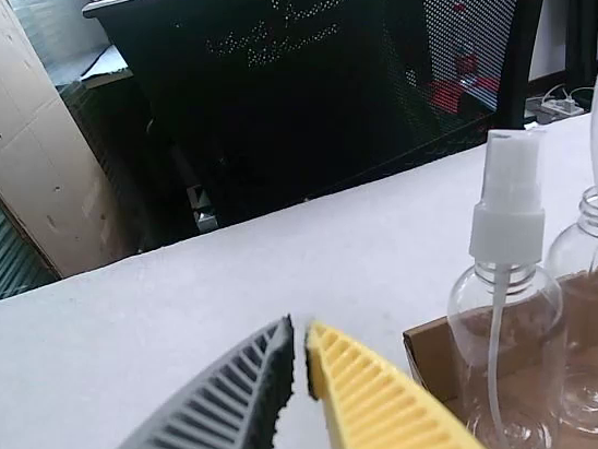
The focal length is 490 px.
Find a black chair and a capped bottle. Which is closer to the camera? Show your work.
Black chair: pixel (306, 96), depth ≈ 60.6 cm
Capped bottle: pixel (506, 304), depth ≈ 17.6 cm
Depths: 17.6 < 60.6
Closer: capped bottle
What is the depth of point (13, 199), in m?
1.003
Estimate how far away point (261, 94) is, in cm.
59.2
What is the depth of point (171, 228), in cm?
179.0
